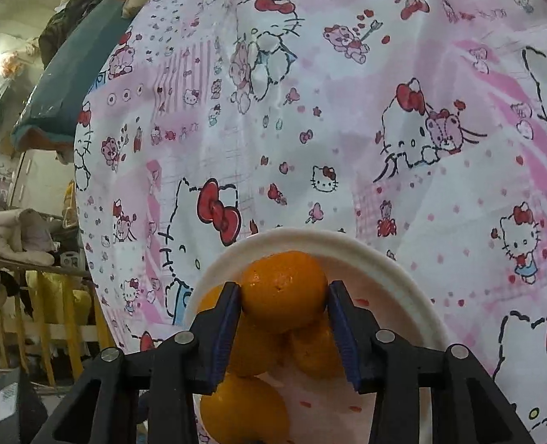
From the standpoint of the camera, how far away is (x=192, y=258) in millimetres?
217

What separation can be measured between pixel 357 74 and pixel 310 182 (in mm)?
88

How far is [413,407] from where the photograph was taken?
4.4 cm

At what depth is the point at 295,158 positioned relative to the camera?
16.4 centimetres

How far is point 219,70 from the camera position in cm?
23.9

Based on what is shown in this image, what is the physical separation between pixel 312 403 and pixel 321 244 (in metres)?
0.113

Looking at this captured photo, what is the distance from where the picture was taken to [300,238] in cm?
14.4

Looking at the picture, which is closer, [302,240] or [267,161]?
[302,240]

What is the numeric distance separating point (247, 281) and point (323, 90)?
0.134 meters

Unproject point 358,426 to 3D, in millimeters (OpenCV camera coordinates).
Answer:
(54, 133, 121)

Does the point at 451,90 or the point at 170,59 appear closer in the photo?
the point at 451,90

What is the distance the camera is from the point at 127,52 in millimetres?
275

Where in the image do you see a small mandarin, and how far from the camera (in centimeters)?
(284,291), 10.9 centimeters

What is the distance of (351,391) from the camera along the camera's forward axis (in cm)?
13.1

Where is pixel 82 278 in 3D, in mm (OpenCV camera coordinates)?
(-1524, 445, 1601)

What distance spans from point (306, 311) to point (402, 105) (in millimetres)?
127

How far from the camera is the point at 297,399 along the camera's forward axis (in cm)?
15.0

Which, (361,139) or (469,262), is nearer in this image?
(469,262)

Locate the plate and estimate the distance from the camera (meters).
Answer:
(398, 280), 0.111 meters
